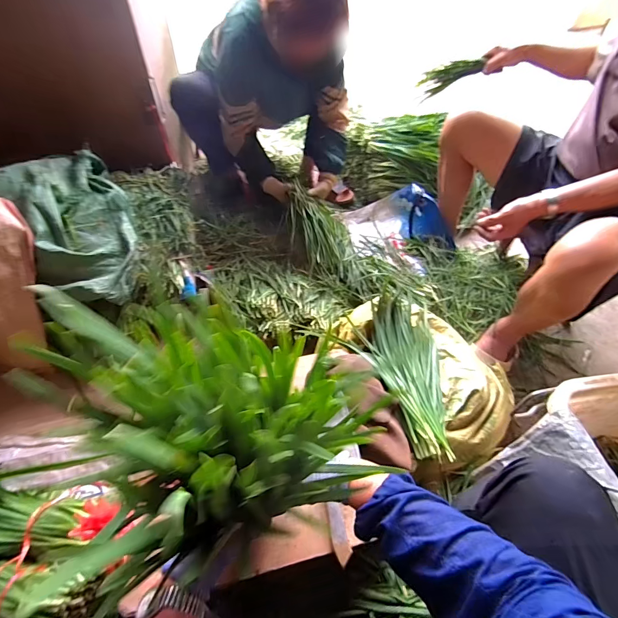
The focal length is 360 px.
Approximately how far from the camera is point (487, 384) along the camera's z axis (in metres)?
0.81

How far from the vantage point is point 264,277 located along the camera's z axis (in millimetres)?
1163

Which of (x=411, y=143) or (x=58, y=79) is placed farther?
(x=411, y=143)

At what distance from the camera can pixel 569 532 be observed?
1.244 ft

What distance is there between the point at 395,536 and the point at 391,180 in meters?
1.33

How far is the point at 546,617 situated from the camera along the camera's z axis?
28.4cm

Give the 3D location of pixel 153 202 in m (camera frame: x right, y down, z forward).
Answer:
(-0.496, -0.339, 1.142)

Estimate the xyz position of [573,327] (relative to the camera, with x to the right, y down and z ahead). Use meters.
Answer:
(0.888, 0.063, 1.203)

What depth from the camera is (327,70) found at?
1248 mm

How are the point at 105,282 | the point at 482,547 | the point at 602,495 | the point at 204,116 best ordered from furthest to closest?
the point at 204,116
the point at 105,282
the point at 602,495
the point at 482,547

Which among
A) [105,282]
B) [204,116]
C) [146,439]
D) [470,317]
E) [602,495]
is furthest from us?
[204,116]

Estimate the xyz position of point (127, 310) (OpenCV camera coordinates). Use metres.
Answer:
(-0.499, 0.005, 0.987)

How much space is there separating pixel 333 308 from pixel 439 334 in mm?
356

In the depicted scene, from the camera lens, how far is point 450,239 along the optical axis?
1270mm

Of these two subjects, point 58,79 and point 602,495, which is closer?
point 602,495

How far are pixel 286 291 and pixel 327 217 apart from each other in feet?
1.09

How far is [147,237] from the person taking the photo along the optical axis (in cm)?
107.5

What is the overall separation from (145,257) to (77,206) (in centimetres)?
20.3

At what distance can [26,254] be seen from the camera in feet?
2.73

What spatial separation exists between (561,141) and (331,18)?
791 millimetres

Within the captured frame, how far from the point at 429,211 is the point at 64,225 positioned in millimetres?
1129

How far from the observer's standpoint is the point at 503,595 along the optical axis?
1.085 feet

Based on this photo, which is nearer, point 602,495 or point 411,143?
point 602,495
